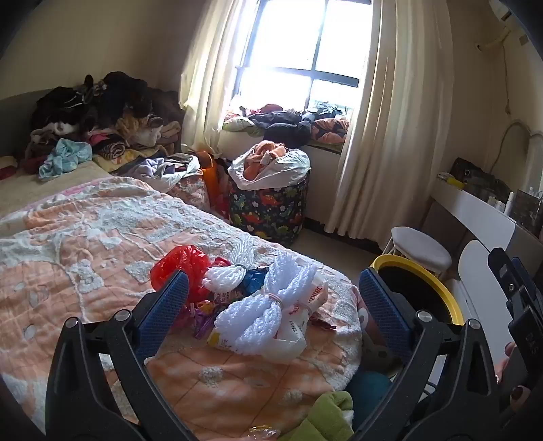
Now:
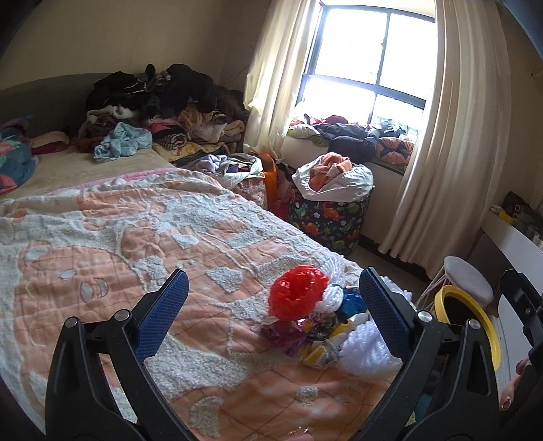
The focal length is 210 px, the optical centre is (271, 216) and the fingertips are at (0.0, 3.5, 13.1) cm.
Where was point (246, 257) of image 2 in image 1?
[161, 250]
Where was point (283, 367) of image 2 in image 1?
[190, 349]
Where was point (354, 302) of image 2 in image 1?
[261, 281]
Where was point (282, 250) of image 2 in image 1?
[195, 239]
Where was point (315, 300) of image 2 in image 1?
[197, 279]
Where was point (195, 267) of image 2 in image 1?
[116, 264]
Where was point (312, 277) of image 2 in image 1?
[183, 255]
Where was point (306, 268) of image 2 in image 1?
[181, 248]
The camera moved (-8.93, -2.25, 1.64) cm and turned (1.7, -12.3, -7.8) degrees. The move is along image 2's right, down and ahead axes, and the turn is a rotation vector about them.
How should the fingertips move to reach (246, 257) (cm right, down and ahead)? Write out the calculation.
Same point in image 1: (161, 250)
Lens distortion: too large to triangulate
Estimated depth ≈ 36.1 cm
Right of the camera ≈ -4.3 cm
Down from the camera ≈ 7.3 cm
From the fingertips = (right, down, depth) - fingertips = (-4.3, 7.3, 36.1) - (0.0, 3.5, 13.1) = (-4.3, 3.8, 23.0) cm
If I closed now, would that point be between the fingertips? no
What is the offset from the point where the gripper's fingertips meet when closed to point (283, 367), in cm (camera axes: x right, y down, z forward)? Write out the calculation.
Same point in image 1: (190, 349)
Lens distortion: too large to triangulate
Estimated depth ≈ 19.7 cm
Right of the camera ≈ 1.5 cm
Down from the camera ≈ 17.6 cm
From the fingertips = (right, down, depth) - fingertips = (1.5, 17.6, 19.7) - (0.0, 3.5, 13.1) = (1.5, 14.1, 6.6) cm
If I closed now, would that point be between the fingertips? no
